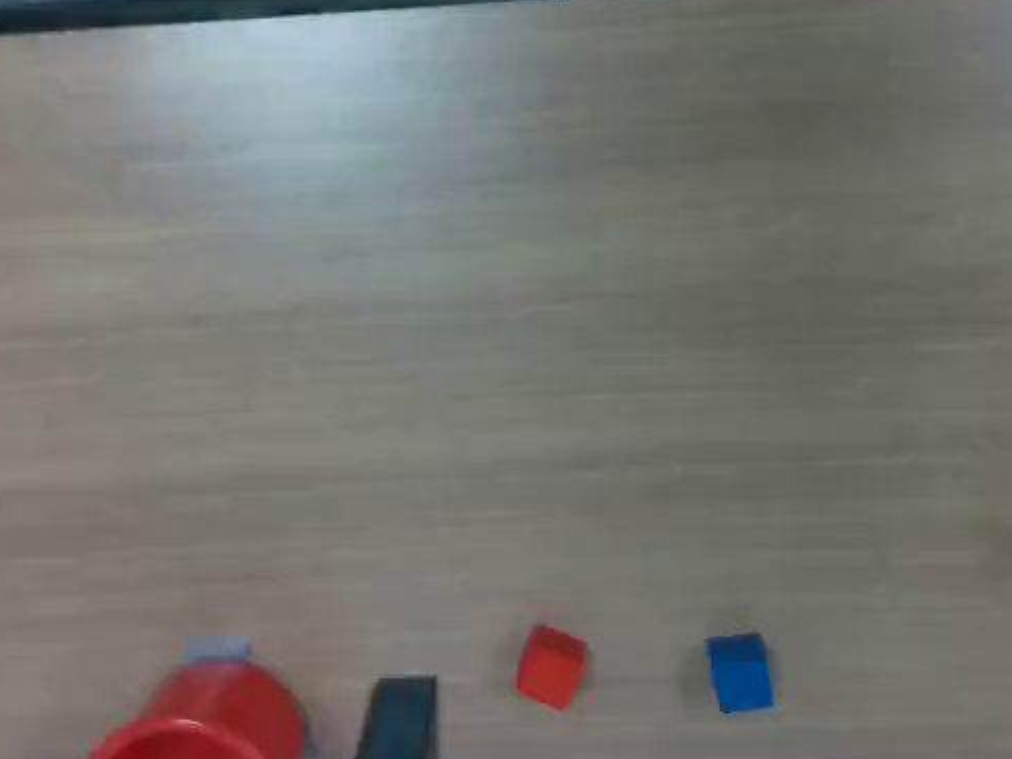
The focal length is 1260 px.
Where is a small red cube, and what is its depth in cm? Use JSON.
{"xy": [552, 664], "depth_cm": 58.9}
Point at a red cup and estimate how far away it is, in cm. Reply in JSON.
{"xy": [220, 716], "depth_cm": 55.6}
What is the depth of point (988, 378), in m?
0.588
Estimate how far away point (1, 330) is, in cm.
59.5
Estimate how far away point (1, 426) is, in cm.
60.3
